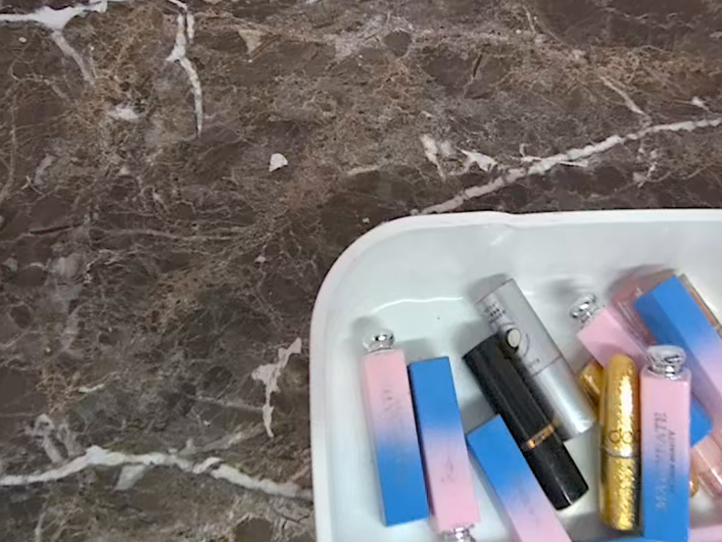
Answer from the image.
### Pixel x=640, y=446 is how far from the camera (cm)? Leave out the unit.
29.5

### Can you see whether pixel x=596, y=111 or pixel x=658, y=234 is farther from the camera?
pixel x=596, y=111

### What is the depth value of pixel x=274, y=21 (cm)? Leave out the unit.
37.8

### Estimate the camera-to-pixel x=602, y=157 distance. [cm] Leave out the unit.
37.4

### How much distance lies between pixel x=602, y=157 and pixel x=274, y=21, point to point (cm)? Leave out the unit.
20.6

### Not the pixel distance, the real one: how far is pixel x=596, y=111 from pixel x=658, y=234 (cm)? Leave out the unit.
10.9

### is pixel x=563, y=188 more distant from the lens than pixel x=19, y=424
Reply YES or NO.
YES

